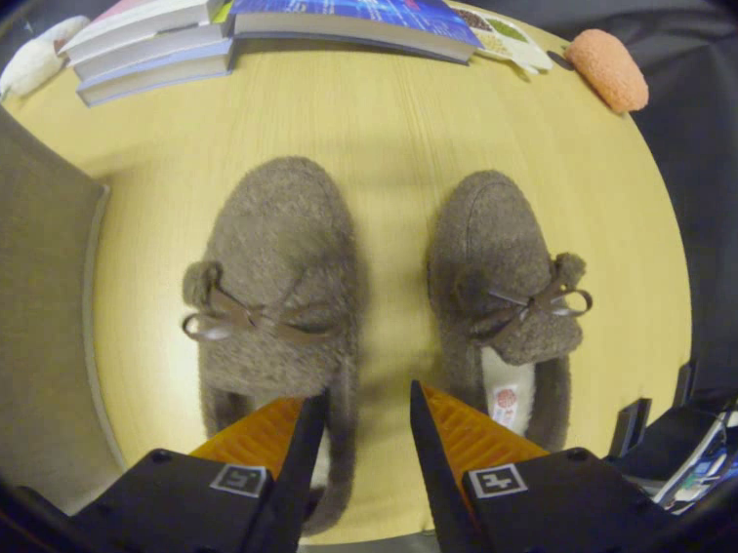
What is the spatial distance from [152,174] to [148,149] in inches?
1.24

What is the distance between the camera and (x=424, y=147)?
0.810 feet

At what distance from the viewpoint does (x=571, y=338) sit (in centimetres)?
14.1

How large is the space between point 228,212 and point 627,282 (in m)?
0.371

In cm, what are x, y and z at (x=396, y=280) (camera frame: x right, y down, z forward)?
(1.9, 0.3, 21.5)

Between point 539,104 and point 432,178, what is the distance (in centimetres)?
23.2

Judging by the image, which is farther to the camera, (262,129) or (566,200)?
(566,200)

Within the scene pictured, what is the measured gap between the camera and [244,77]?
0.227 metres

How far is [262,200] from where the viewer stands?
0.155 m

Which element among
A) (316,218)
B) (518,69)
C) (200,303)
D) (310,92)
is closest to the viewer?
(200,303)

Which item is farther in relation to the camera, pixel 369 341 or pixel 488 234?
pixel 369 341

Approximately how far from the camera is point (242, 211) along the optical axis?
6.02 inches

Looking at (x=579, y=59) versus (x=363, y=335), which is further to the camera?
(x=579, y=59)

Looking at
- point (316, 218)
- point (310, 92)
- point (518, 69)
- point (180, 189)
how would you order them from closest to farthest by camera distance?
point (316, 218), point (180, 189), point (310, 92), point (518, 69)

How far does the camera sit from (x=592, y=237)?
0.264m

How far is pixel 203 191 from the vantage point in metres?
0.203

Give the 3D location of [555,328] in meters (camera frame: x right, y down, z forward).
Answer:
(0.095, 0.031, 0.142)

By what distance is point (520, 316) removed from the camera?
14.4 centimetres

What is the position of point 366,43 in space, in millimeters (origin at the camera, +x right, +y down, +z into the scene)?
(-5, -270, 240)

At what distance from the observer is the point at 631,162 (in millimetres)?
325

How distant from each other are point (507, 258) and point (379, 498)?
0.679 feet

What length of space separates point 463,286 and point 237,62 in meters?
0.314

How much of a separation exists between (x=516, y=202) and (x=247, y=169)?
190mm
